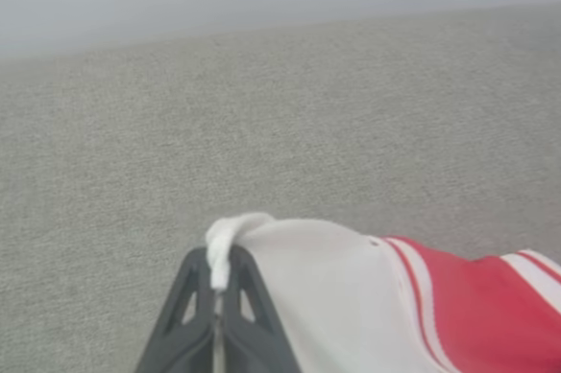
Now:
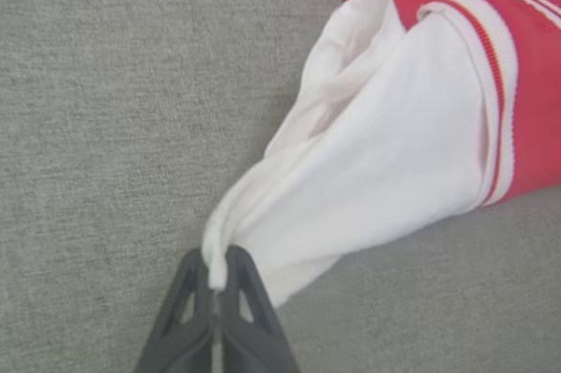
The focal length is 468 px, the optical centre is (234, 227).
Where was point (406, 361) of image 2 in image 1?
out of view
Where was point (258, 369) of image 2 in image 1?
on the gripper
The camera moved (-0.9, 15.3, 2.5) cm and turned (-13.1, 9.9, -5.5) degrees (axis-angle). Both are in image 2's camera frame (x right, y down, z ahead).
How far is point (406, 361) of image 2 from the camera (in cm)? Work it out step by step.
In image 1: out of view, so can't triangulate
Estimated depth ≈ 17.3 cm
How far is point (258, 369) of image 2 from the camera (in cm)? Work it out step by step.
In image 1: it moves with the camera, so can't triangulate
Estimated depth ≈ 7.1 cm
